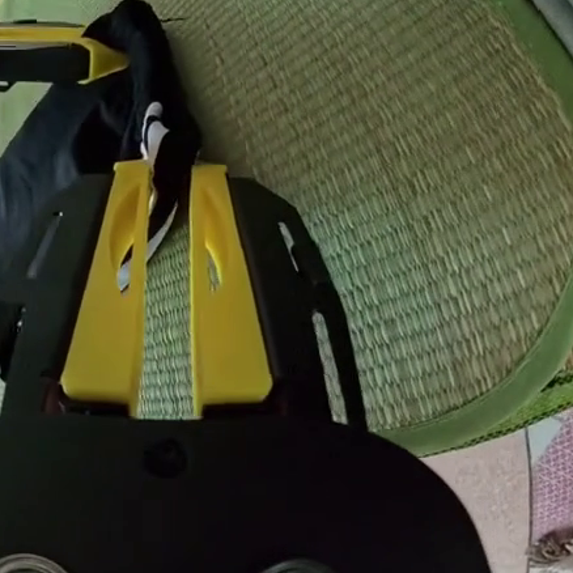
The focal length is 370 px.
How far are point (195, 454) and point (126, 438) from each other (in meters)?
0.01

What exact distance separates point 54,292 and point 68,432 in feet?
0.11

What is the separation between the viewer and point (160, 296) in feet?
0.60

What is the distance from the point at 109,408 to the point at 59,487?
20 millimetres

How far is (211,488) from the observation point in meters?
0.05

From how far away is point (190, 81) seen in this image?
0.552 ft

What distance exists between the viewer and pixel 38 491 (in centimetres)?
4.2

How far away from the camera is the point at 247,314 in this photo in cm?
7.9

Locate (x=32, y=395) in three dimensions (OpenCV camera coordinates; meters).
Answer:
(-0.042, 0.022, 0.054)

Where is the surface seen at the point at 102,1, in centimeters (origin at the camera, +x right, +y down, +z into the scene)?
(-13.0, -21.4, 19.4)

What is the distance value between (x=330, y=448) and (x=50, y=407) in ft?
0.15

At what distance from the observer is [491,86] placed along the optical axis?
11.3cm

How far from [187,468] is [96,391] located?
0.02 meters

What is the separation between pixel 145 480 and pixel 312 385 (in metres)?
0.04

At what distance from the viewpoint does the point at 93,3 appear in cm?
19.9

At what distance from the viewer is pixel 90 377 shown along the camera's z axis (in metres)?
0.06

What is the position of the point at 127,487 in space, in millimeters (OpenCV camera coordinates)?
(-20, 30, 47)

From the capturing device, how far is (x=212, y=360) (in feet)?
0.23
